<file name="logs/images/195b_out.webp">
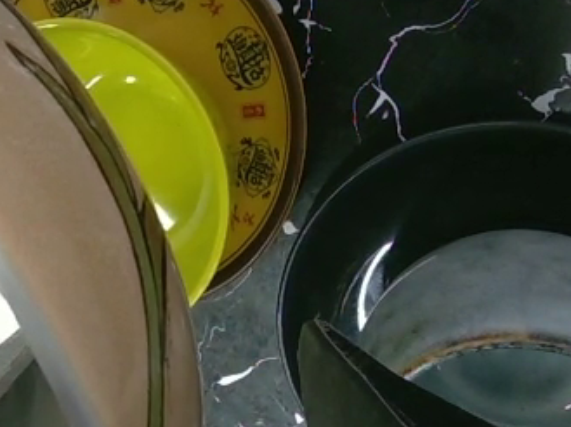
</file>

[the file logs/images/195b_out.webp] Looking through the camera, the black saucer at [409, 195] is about 24 cm away.
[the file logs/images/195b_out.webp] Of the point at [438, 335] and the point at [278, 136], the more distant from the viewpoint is the point at [278, 136].
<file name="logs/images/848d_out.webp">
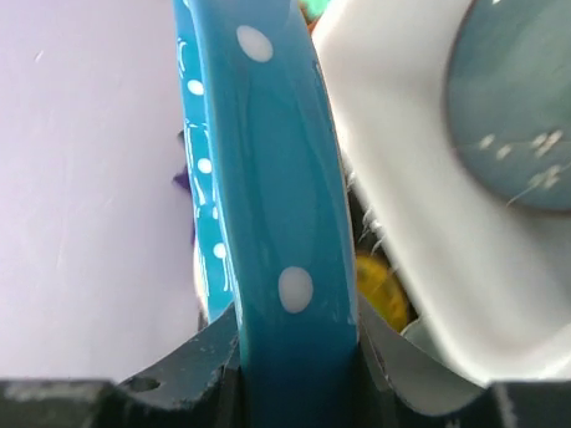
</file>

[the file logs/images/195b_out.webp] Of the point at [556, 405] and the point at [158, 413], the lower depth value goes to the point at [158, 413].
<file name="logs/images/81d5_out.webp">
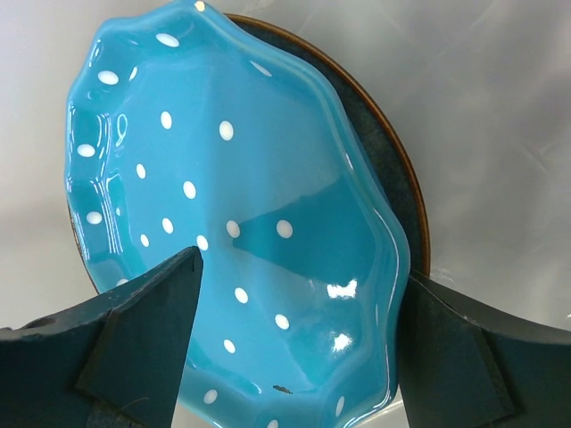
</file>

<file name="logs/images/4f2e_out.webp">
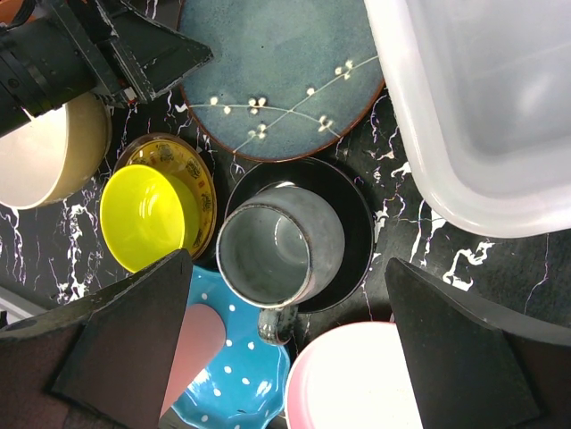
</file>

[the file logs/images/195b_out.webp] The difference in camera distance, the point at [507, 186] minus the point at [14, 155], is 16 cm.
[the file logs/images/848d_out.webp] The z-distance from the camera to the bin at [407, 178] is 32 cm.
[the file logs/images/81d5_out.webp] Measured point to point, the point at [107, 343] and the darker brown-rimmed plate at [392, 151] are 12 cm apart.
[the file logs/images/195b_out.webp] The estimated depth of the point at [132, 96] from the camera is 25 cm.
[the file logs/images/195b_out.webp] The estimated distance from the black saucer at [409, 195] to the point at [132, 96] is 10 cm.
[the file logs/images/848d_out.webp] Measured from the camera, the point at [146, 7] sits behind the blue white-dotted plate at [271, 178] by 71 cm.
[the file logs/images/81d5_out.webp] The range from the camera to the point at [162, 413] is 11 cm.
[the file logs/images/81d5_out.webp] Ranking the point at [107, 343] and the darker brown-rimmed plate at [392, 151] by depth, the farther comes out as the darker brown-rimmed plate at [392, 151].
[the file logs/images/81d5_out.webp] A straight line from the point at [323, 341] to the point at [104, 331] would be 10 cm long.
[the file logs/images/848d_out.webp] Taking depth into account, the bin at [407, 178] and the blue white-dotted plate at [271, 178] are 25 cm apart.
